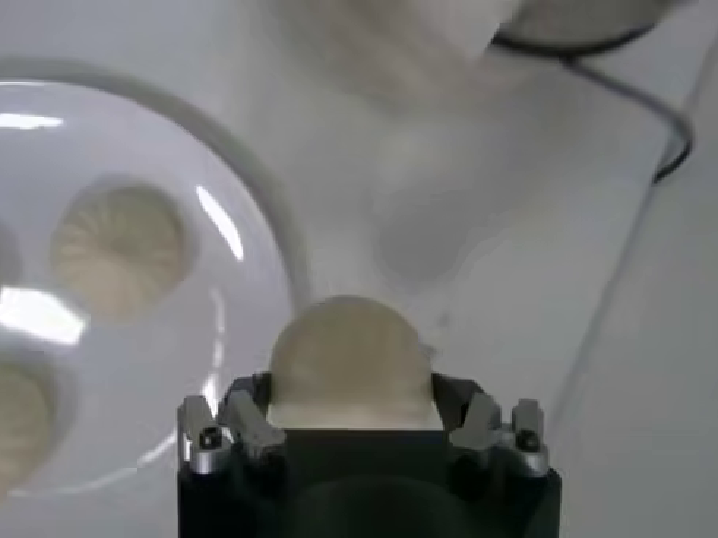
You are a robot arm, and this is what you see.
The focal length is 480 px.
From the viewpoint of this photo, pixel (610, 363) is 0.514 m away.
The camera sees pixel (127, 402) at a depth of 0.358 m.
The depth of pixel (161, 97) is 0.355 m.
